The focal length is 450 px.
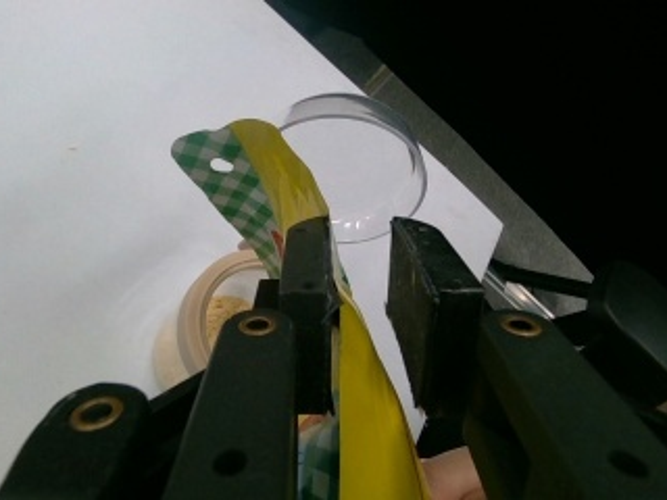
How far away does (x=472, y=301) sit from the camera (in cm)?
7.9

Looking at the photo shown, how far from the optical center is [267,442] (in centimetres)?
5.2

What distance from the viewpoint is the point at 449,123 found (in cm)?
133.8

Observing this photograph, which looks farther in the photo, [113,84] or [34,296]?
[113,84]

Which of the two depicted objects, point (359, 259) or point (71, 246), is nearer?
point (71, 246)

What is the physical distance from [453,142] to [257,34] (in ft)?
3.609

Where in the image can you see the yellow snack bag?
(290, 182)

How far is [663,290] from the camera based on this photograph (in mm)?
418

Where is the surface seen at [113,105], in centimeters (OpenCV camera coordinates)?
(-16.0, -10.5, 32.1)

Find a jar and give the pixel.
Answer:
[213, 313]

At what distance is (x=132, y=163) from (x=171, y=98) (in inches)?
2.70

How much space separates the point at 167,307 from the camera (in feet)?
0.949

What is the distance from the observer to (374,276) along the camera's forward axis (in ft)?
1.250

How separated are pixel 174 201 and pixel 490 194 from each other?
1.374 metres

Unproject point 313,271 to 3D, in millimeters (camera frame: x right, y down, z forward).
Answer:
(-4, 4, 86)

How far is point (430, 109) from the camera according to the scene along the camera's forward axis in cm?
135.5

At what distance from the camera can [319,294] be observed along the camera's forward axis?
0.079 m

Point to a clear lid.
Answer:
(363, 157)

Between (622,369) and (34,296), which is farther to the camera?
(622,369)

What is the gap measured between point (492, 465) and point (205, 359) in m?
0.152
